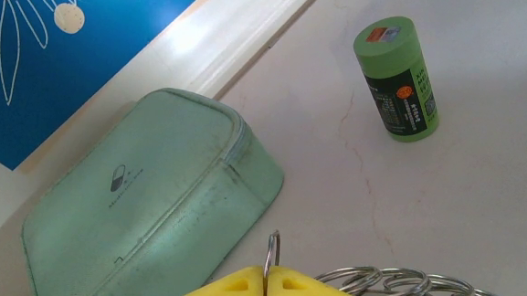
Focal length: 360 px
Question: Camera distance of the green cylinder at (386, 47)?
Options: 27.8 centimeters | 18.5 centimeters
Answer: 27.8 centimeters

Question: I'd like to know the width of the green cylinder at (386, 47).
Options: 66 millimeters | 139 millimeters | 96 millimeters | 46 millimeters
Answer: 46 millimeters

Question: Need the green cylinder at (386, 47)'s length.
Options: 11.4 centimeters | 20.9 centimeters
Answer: 11.4 centimeters

